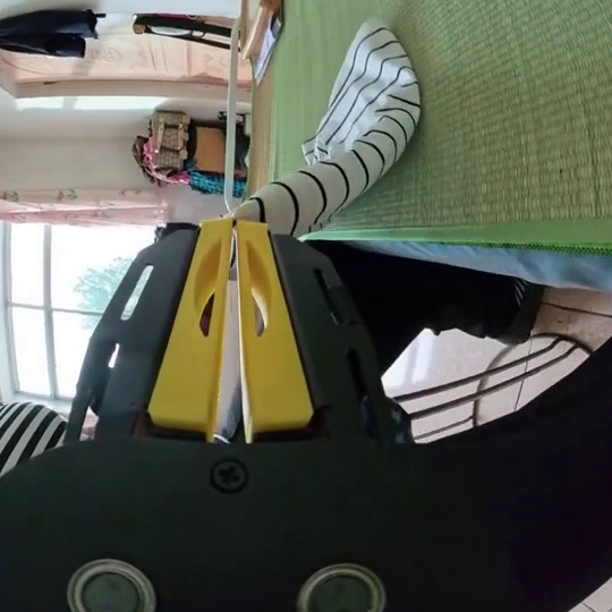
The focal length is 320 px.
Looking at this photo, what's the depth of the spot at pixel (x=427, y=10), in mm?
Approximately 230 mm.
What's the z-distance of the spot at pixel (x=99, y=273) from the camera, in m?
It's roughly 3.25 m from the lens.
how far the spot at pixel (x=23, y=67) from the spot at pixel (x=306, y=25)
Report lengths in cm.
Estimated: 240 cm.
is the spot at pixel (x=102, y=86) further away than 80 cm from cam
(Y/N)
Y
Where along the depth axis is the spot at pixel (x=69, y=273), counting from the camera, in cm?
It's 314 cm away.
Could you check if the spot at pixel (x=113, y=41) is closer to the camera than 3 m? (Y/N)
Y
